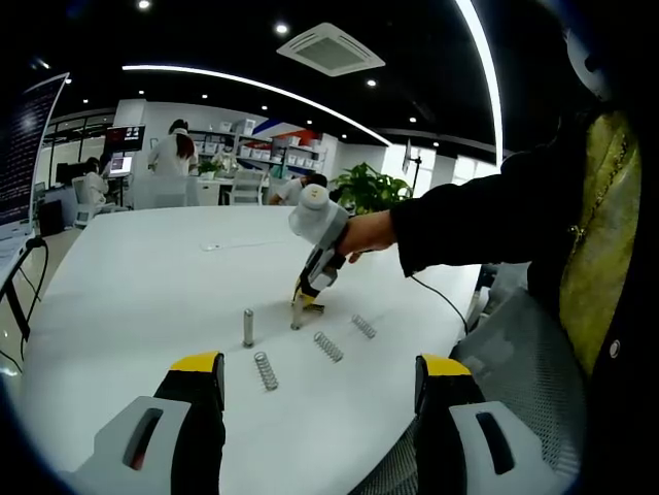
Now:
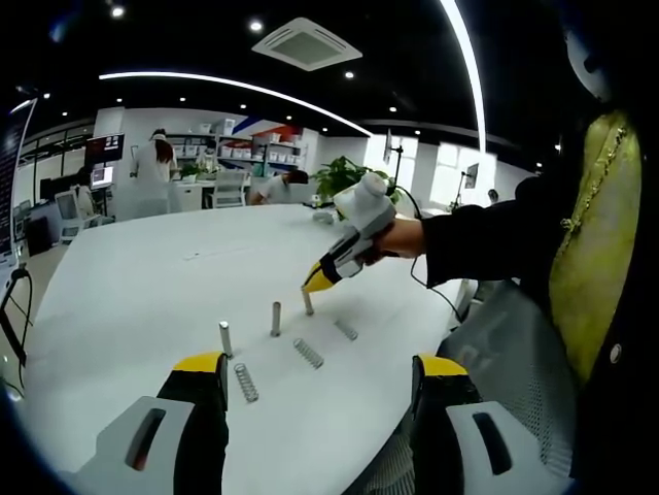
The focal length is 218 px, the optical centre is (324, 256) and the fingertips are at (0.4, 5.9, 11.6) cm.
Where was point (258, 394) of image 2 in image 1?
[277, 383]
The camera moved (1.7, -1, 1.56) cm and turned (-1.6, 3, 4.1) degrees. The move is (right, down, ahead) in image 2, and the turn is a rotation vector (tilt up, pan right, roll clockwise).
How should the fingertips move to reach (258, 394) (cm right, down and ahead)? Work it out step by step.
Same point in image 1: (277, 383)
Lens distortion: too large to triangulate
Depth ~ 21.2 cm
Right of the camera ~ -7.8 cm
Down from the camera ~ 16.3 cm
Offset = (right, down, depth) - fingertips = (-7.8, 16.3, 21.2) - (0.4, 5.9, 11.6) = (-8.2, 10.4, 9.6) cm
Between the fingers? no
